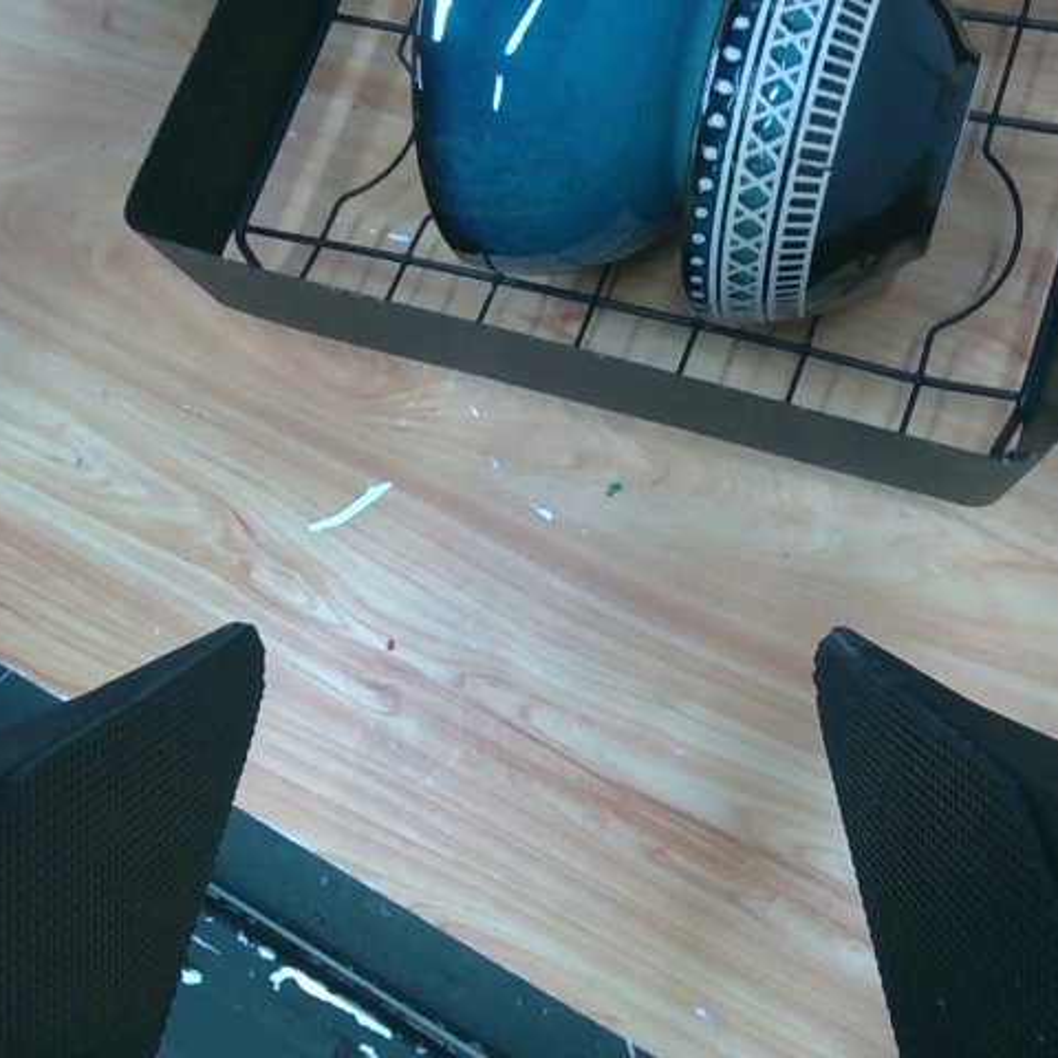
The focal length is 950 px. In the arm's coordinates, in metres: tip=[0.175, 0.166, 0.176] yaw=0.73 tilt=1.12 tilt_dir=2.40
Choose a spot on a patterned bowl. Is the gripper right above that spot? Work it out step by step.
Patterned bowl: pixel (845, 76)
Where the gripper would land: (659, 707)
Gap right in the picture ≈ 0.060 m
Gap up in the picture ≈ 0.137 m
Picture right, in the arm's axes = (cos(yaw), sin(yaw)) = (cos(0.73), sin(0.73)) = (0.745, 0.667)
Picture up, in the arm's axes = (-sin(yaw), cos(yaw)) = (-0.667, 0.745)
Move = gap right × picture right + gap up × picture up = 0.060 × (0.745, 0.667) + 0.137 × (-0.667, 0.745) = (-0.047, 0.142) m
New position = tip + move = (0.175, 0.166) + (-0.047, 0.142) = (0.128, 0.308) m
Distance to move = √((-0.047)² + 0.142²) = 0.150 m
Lined up (within 0.02 m)? 0.150 ≥ 0.02, so no
